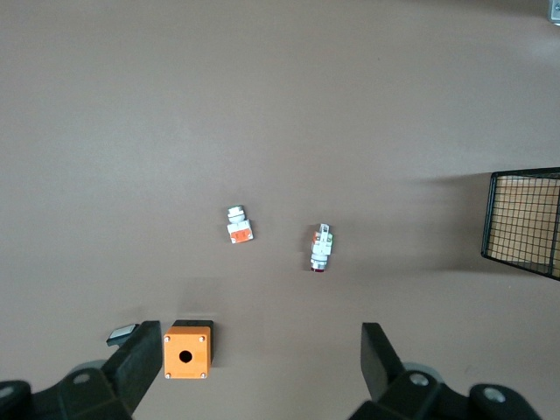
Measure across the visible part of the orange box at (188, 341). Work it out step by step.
True size ≈ 9.6 cm
Edge pixels: (188, 320), (188, 378)
Apparent size = 378 - 320 = 58 px
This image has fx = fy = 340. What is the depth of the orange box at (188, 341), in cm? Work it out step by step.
Distance from the camera = focal length * true size / apparent size = 340 * 9.6 / 58 = 56.3 cm
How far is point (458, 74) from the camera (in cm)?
60.2
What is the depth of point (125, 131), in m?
0.592
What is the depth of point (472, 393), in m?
0.098
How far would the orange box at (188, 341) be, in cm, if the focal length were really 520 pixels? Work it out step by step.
Distance from the camera = focal length * true size / apparent size = 520 * 9.6 / 58 = 86.1 cm
